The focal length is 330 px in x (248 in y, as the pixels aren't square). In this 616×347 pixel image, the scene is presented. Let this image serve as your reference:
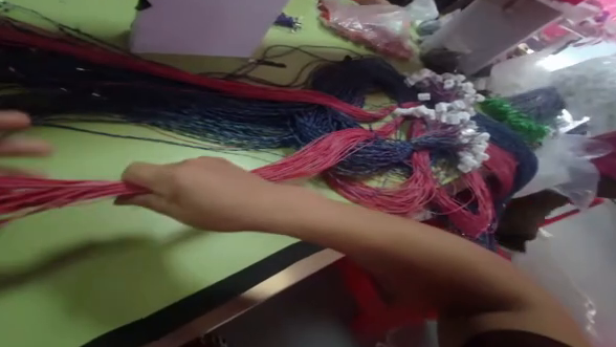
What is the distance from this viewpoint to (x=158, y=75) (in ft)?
1.425

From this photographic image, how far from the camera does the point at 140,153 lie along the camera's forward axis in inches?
14.16

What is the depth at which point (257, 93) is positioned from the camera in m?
0.508

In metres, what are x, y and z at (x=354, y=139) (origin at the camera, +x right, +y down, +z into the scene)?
(0.067, -0.068, 0.493)

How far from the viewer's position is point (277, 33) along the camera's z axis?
73.7cm

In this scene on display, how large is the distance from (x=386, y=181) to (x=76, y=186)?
18.09 inches

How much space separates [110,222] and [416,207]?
1.429 ft

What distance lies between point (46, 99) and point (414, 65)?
1.038 m

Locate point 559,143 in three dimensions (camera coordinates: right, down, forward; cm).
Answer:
(85.1, -14.4, 123.2)

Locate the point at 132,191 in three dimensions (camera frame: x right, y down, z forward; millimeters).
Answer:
(-127, 17, 230)

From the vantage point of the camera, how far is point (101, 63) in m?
0.395

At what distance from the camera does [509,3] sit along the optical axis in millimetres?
970

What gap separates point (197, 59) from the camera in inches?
20.79

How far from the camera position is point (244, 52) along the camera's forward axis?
569 mm

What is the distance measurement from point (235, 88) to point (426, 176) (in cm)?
38.8

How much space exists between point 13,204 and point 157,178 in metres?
0.086

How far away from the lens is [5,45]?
1.109 feet
